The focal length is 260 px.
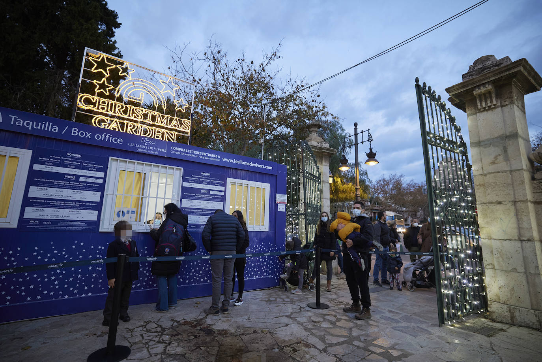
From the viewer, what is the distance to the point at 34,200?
4309 millimetres

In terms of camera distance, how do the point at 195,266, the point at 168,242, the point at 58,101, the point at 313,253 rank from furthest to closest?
1. the point at 58,101
2. the point at 313,253
3. the point at 195,266
4. the point at 168,242

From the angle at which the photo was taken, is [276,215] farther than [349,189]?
No

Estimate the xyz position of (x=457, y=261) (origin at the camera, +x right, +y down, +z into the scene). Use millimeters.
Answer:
(3269, 1405, 4477)

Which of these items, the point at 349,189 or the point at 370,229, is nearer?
the point at 370,229

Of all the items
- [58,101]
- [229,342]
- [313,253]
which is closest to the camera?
[229,342]

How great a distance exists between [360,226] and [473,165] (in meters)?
2.37

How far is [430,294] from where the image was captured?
20.7 feet

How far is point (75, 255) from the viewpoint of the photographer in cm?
446

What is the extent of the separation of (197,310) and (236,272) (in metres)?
1.12

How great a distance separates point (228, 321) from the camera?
13.7 ft

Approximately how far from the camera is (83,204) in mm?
4660

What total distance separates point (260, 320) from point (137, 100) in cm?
585

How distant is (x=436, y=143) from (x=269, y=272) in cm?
473

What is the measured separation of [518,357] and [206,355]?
3.76 metres

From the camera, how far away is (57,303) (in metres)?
4.24

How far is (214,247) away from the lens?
4.71m

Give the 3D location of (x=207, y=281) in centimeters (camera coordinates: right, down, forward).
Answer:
(-142, 224, 573)

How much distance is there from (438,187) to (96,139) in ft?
20.8

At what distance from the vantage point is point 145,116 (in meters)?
6.73

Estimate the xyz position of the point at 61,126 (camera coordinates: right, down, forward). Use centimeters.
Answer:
(-376, -97, 459)

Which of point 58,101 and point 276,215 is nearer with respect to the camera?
point 276,215

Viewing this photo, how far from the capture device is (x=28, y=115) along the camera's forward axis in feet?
14.4
